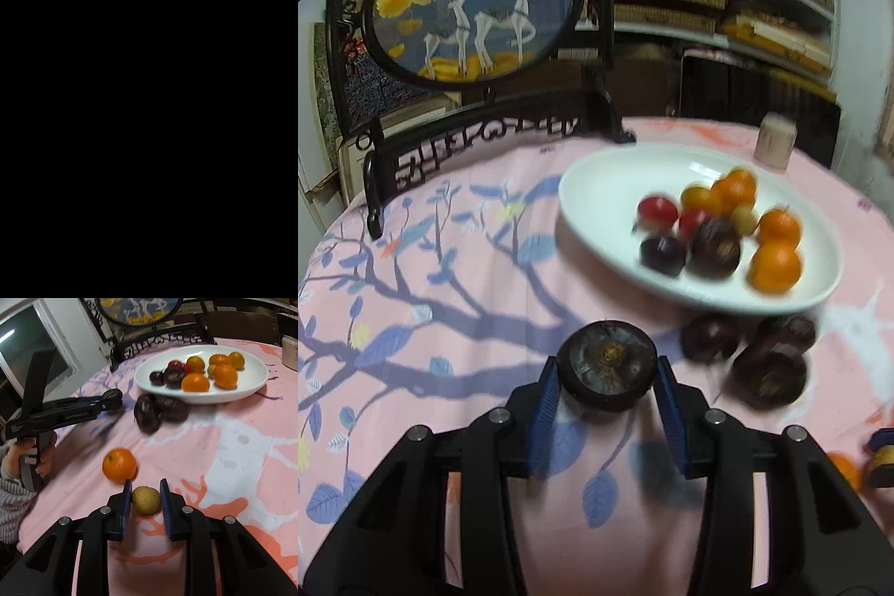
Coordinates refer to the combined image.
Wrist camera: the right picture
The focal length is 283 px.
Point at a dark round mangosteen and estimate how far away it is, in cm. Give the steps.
Position in the image: (607, 364)
Endpoints: (562, 344), (651, 383)
Apparent size = sqrt((651 - 562)**2 + (383 - 344)**2) = 97 px
True size ~ 4.0 cm
Depth = focal length * true size / apparent size = 283 * 4.0 / 97 = 11.7 cm
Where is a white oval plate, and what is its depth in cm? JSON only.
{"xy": [606, 202], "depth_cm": 24.6}
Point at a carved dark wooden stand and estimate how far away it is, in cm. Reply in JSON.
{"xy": [496, 133], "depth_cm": 33.2}
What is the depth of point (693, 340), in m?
0.145
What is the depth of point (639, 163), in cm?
29.2
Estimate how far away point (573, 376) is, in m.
0.108
